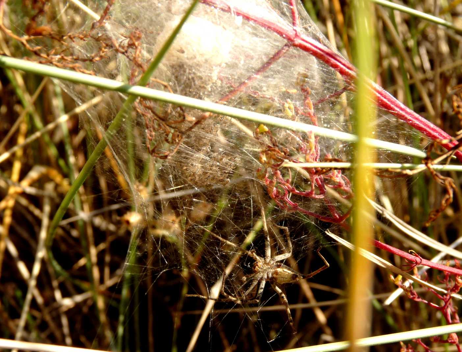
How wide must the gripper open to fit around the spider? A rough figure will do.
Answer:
around 3 centimetres
